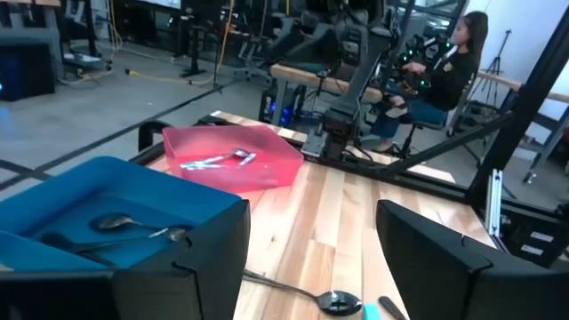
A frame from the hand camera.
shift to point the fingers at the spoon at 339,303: Right by 55 mm / down by 238 mm
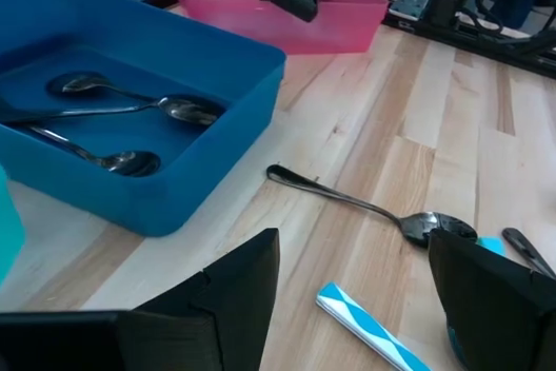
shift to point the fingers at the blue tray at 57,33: Left by 282 mm / up by 83 mm
